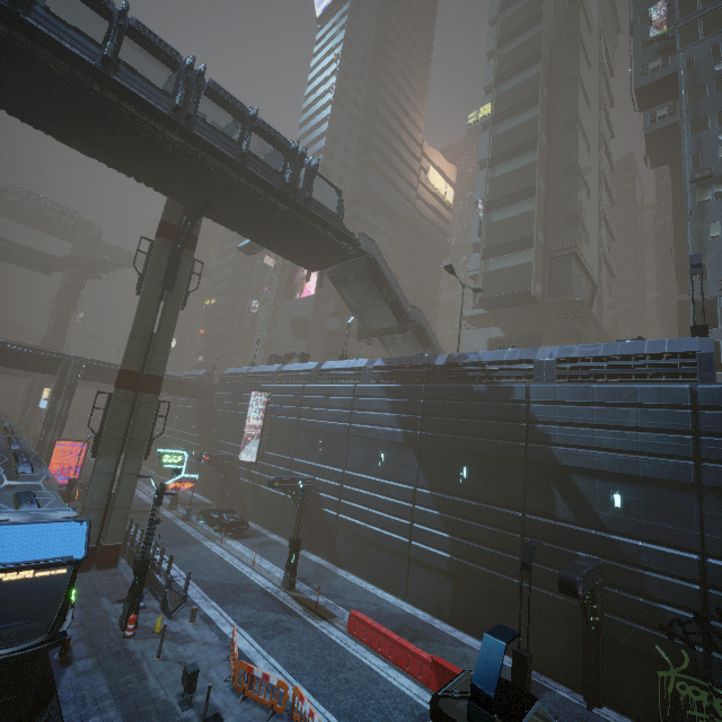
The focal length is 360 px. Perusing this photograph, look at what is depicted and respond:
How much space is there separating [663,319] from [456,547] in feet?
265

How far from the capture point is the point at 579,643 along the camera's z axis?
1420 cm

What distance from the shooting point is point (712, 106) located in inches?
1065

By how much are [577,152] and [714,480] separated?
1545 inches

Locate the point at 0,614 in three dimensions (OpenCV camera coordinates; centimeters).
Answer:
(-1014, 713, 1016)

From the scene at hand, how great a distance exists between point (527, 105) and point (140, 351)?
157ft

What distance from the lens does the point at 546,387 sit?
1706 cm

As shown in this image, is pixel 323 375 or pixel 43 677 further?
pixel 323 375

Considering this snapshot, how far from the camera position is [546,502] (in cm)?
1612

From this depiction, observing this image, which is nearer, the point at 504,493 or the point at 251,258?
the point at 504,493

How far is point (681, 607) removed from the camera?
1245cm

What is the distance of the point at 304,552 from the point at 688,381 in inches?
933

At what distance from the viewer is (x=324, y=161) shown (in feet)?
178

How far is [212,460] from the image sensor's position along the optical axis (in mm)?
33375

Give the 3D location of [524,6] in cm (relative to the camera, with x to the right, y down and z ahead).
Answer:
(2063, -4490, 4569)

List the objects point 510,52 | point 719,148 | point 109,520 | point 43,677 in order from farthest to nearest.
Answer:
point 510,52 → point 719,148 → point 109,520 → point 43,677

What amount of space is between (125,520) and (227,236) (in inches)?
2761

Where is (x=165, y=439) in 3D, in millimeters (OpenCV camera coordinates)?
(-25449, 10194, 46938)

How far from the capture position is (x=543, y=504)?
16188 millimetres

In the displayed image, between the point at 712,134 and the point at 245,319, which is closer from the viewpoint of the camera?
the point at 712,134

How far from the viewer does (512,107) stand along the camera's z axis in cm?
4291

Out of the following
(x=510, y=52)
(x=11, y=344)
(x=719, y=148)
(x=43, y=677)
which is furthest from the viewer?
(x=510, y=52)

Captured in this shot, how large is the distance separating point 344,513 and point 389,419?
704cm
